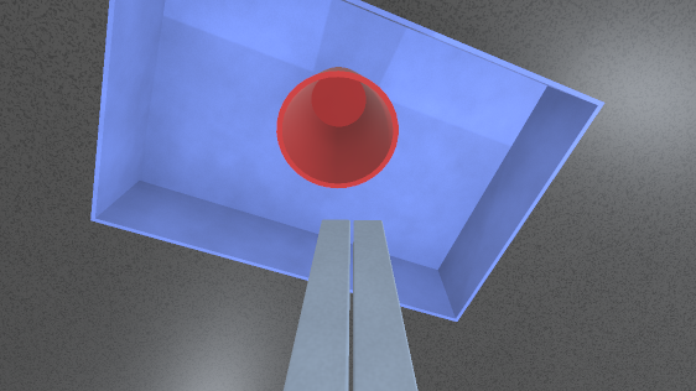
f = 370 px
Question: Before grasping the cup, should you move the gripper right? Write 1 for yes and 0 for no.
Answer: 0

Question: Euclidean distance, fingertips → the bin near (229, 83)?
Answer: 20.7 centimetres

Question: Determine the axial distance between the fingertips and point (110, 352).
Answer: 18.5 centimetres

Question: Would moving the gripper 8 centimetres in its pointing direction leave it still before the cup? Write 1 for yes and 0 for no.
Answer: 1

